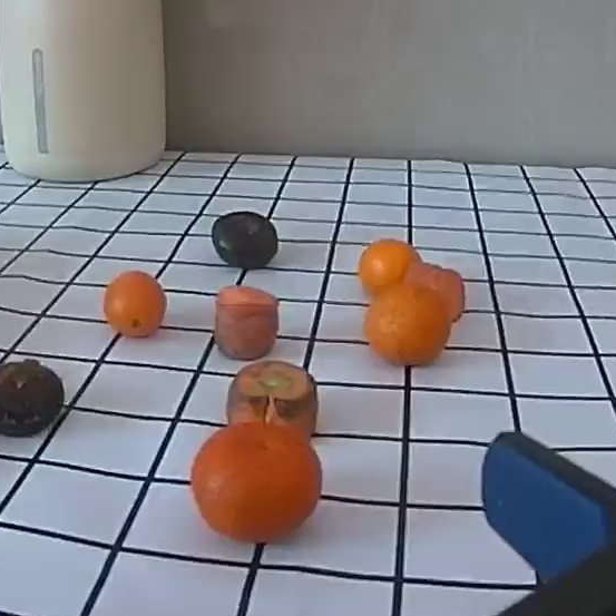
Q: In a copy of this image mirrored top-to-bottom, is the dark small fruit at pixel column 17, row 400 to the left or right of the big orange at pixel column 258, row 476?
A: Left.
Q: For an observer opposite the camera and looking at it, does the dark small fruit at pixel column 17, row 400 appear to the left of the big orange at pixel column 258, row 476?
A: No.
